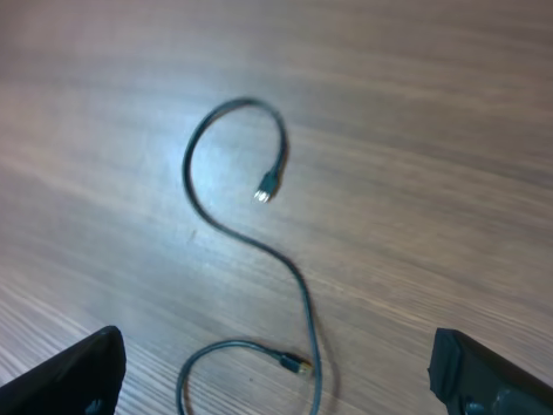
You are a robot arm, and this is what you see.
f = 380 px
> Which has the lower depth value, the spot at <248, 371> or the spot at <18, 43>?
I'd say the spot at <248, 371>.
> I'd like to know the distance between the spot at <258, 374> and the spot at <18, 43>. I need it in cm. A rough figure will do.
They're about 59 cm apart.
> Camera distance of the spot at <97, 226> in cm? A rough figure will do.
46 cm from the camera.
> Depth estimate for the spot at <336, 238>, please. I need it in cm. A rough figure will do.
About 36 cm.
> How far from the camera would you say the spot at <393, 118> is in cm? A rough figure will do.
I'd say 37 cm.
